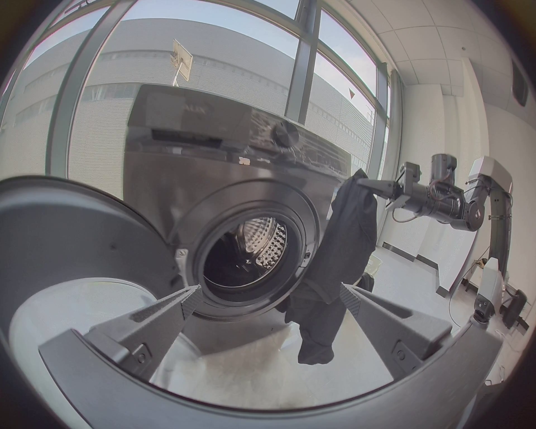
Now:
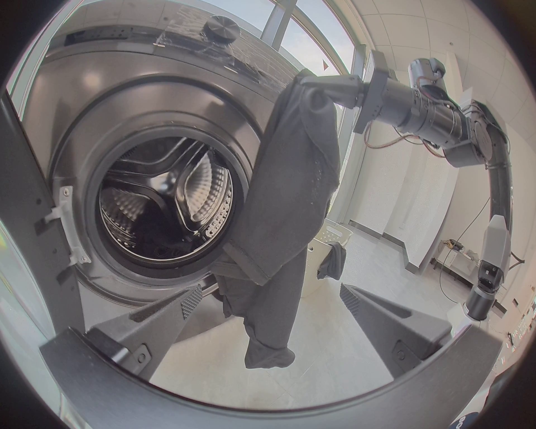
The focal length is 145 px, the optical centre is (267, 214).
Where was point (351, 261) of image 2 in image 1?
[383, 287]
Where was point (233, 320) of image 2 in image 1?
[276, 333]
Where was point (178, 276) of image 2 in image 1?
[246, 299]
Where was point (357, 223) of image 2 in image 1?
[391, 246]
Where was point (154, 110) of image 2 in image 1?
[246, 201]
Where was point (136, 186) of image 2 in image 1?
hidden
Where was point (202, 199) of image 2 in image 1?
[255, 235]
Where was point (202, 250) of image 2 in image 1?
[263, 279]
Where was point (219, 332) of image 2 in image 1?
[263, 343]
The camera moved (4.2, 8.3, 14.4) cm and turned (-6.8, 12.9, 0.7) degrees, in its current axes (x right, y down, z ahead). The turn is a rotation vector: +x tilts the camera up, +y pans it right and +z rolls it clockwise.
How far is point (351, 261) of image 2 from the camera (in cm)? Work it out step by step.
In image 1: (383, 287)
Lens distortion: too large to triangulate
Depth ~ 115.8 cm
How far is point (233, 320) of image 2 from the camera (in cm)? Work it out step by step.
In image 1: (276, 333)
Lens distortion: too large to triangulate
Depth ~ 50.0 cm
